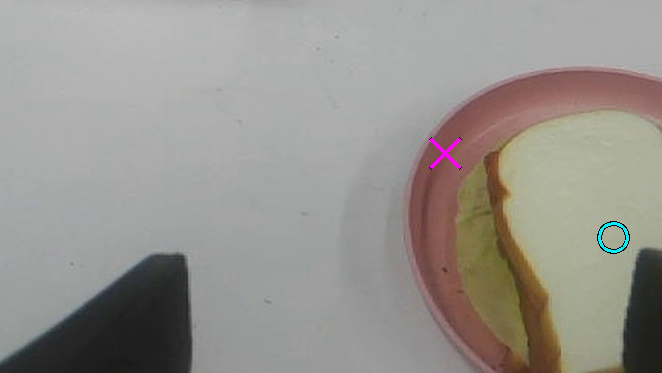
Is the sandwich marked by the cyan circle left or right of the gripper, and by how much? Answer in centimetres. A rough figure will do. 10 to the right
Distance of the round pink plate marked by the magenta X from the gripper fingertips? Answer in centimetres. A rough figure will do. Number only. 30
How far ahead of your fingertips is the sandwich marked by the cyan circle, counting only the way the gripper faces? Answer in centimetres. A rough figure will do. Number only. 20
